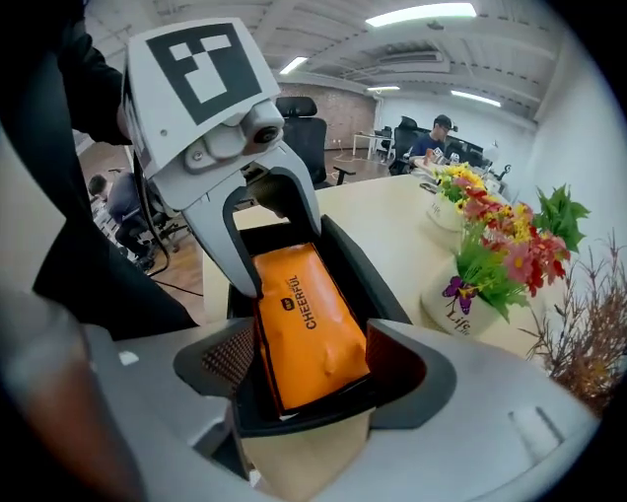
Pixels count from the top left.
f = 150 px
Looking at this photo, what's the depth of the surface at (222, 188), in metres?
0.104 m from the camera.
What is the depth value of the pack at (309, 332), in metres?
0.101 m, roughly.
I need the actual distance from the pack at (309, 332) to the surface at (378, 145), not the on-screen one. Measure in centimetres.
Around 662.5 cm, point to point.
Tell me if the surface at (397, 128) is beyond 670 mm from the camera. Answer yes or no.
yes
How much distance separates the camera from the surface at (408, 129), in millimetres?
The depth is 1476 mm.
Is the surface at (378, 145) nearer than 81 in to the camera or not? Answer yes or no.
no
